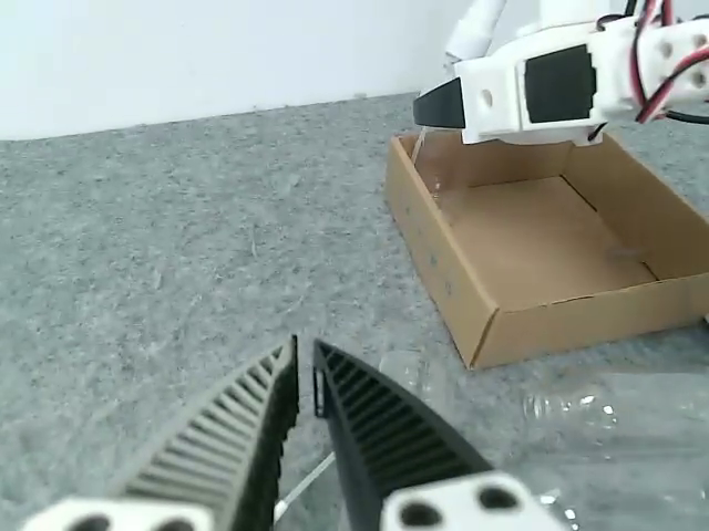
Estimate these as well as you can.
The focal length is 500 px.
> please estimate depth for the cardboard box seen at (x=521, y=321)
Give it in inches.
11 inches.
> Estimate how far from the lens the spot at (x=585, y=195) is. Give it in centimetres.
The depth is 44 centimetres.
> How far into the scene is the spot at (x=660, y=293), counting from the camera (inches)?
It's about 12 inches away.
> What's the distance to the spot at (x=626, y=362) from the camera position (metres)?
Around 0.31 metres.
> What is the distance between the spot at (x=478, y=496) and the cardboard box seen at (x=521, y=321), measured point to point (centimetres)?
The distance is about 22 centimetres.
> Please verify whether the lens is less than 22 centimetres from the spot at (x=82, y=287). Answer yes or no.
no
